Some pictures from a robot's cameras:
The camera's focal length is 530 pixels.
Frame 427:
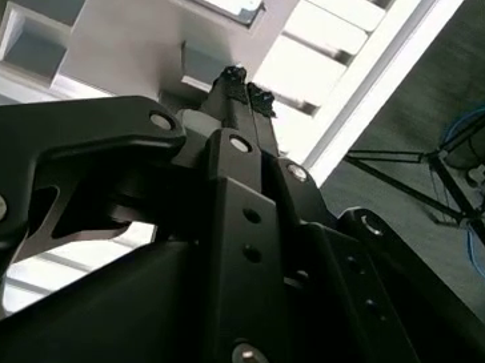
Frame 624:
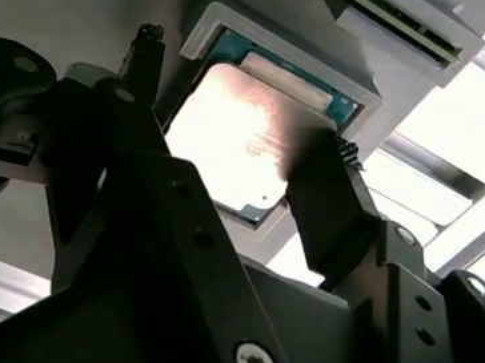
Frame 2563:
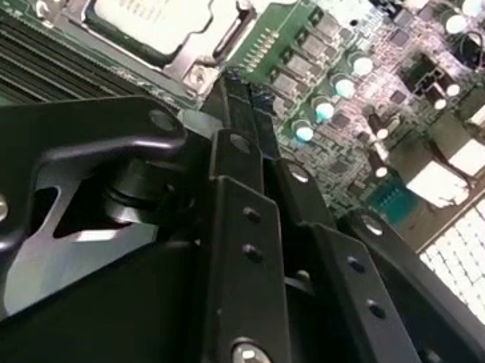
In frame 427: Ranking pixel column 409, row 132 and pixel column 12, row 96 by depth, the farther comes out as pixel column 409, row 132.
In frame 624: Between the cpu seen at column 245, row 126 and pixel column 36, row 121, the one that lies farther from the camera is the cpu seen at column 245, row 126.
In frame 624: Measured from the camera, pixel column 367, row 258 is 114 mm away.
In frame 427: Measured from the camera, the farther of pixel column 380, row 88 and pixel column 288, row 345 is pixel column 380, row 88.
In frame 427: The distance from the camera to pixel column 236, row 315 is 72 mm.
